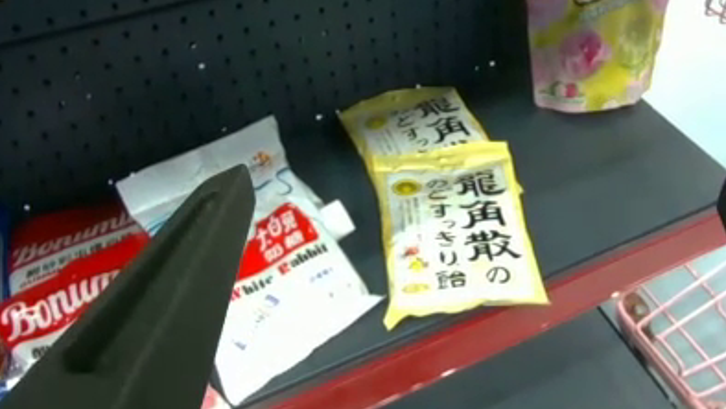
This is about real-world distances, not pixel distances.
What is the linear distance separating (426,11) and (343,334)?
1.153ft

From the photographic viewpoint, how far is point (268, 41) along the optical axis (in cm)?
60.2

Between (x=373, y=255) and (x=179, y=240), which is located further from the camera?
(x=373, y=255)

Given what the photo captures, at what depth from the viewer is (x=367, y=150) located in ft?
2.023

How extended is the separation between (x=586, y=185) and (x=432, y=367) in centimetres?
24.0

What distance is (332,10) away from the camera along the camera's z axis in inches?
23.76

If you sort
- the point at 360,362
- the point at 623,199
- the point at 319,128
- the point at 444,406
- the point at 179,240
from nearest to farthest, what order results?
the point at 179,240 → the point at 360,362 → the point at 623,199 → the point at 319,128 → the point at 444,406

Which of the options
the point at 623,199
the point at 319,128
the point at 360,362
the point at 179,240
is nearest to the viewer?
the point at 179,240

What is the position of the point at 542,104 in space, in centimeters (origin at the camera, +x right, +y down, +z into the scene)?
(20.0, -11.1, 65.8)

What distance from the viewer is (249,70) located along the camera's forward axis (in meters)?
0.617

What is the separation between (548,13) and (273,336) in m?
0.413

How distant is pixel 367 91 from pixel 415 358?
317 mm

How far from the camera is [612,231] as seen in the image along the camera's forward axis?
20.91 inches

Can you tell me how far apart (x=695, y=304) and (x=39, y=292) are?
101.1 centimetres

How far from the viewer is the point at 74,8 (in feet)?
1.733

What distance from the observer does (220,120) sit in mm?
640

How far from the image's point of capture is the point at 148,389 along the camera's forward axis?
0.085m

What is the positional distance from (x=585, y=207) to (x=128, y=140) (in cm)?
44.4

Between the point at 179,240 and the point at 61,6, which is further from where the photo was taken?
the point at 61,6

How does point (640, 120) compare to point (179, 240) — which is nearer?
point (179, 240)

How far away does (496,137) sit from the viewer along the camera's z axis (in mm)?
636

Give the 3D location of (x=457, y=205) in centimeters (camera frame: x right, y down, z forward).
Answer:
(8.6, 0.2, 54.1)

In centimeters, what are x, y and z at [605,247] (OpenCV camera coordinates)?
(21.7, 3.9, 52.0)
